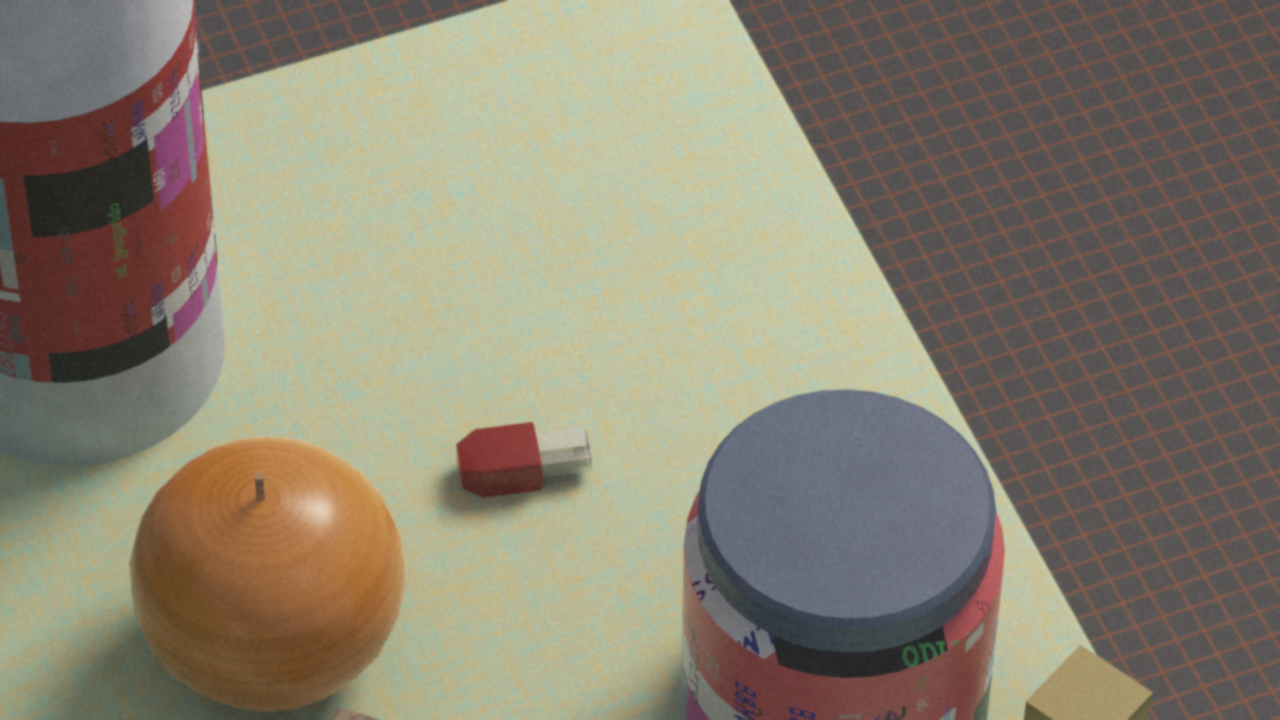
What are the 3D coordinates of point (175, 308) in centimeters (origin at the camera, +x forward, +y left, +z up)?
(145.0, 13.5, 1.5)

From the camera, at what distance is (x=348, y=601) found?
1385mm

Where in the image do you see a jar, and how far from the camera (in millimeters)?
(841, 567), 1342 millimeters

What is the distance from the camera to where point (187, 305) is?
1456mm

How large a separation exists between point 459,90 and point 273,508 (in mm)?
233

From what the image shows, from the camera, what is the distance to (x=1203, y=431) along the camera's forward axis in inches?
103.98

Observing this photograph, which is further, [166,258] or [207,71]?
[207,71]

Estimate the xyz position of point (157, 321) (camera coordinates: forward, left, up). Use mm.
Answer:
(1446, 140, 11)

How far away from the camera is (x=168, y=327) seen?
1.453 metres

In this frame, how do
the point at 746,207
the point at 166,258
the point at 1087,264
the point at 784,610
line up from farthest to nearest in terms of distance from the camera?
the point at 1087,264 > the point at 746,207 > the point at 166,258 > the point at 784,610

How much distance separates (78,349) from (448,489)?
11.9 centimetres

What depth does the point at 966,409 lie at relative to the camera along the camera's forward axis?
2.649 metres

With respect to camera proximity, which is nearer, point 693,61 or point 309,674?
point 309,674

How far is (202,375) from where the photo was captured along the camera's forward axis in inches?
58.53

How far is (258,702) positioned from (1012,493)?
4.112 ft

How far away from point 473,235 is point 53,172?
0.641ft

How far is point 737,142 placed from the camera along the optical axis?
5.126 ft

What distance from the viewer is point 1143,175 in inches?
108.30
